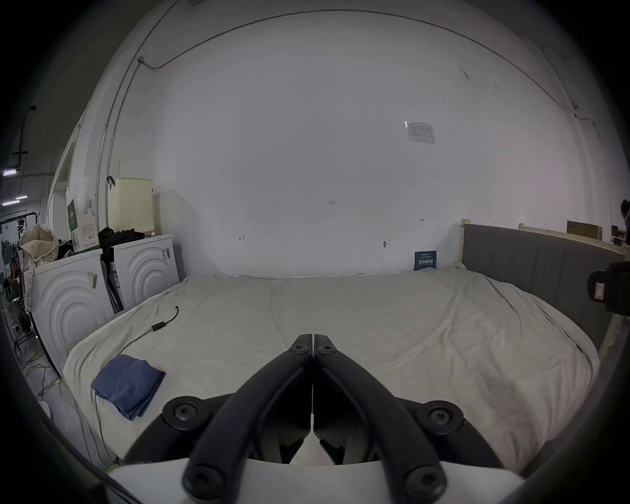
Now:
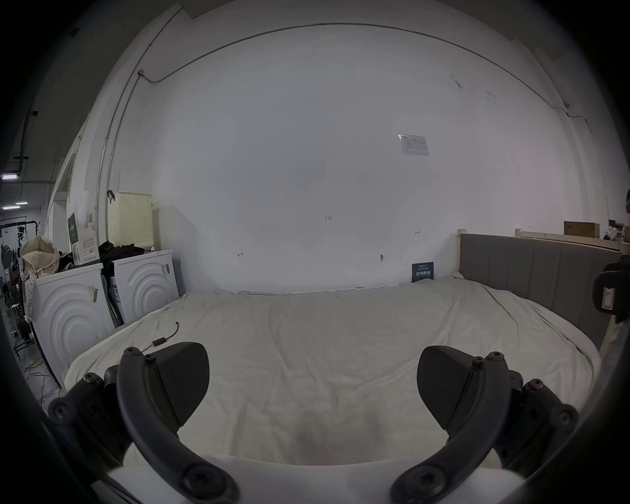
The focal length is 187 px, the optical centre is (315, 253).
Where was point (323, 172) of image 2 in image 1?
[327, 156]
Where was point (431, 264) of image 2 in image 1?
[434, 253]
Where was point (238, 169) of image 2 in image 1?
[241, 152]
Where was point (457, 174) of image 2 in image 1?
[463, 164]
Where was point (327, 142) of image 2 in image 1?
[332, 126]
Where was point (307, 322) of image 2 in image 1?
[309, 306]
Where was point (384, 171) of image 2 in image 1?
[389, 157]
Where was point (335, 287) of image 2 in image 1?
[336, 273]
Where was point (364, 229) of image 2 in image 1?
[368, 215]
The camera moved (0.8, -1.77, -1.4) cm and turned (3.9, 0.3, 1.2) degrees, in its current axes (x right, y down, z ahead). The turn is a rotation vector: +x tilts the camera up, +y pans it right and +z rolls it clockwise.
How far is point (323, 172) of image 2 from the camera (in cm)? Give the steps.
Same point in image 1: (327, 156)
Lens distortion: too large to triangulate
Estimated depth: about 116.2 cm
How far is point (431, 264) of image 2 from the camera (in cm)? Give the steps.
Same point in image 1: (434, 253)
Lens distortion: too large to triangulate
Estimated depth: about 116.8 cm
